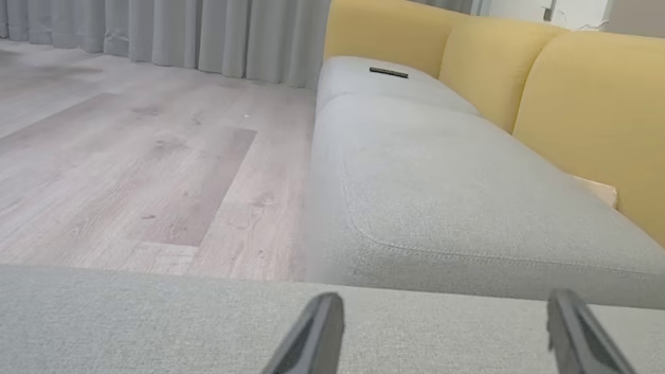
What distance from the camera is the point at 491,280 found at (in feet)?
2.140

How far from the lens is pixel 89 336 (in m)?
0.359

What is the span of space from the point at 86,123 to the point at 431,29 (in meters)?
1.678

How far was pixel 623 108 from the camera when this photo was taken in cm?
106.5

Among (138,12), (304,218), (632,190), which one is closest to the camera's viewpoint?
(632,190)

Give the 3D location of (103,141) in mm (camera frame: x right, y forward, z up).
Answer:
(-777, 2016, 146)

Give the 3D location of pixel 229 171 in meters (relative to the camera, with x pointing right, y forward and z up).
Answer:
(-0.341, 1.899, 0.047)

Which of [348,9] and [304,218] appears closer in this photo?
[304,218]

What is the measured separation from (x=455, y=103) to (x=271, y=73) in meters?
2.185

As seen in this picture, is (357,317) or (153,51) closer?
(357,317)

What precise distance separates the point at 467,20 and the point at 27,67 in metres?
2.248

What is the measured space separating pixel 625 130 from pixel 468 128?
0.396 metres

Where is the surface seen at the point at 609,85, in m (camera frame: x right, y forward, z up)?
(0.638, 1.143, 0.244)

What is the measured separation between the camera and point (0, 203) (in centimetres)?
142.7

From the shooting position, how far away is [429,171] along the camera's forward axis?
34.82 inches

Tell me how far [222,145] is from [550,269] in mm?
1708

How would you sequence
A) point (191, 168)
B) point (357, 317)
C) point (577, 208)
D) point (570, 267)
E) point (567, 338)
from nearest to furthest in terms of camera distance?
point (567, 338) → point (357, 317) → point (570, 267) → point (577, 208) → point (191, 168)

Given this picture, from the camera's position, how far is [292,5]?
368.8 centimetres

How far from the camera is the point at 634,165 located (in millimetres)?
975

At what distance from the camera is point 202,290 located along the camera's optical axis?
441 mm

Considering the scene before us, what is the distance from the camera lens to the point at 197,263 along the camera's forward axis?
4.071 feet

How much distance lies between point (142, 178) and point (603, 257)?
1408 mm

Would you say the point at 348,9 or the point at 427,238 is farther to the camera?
the point at 348,9
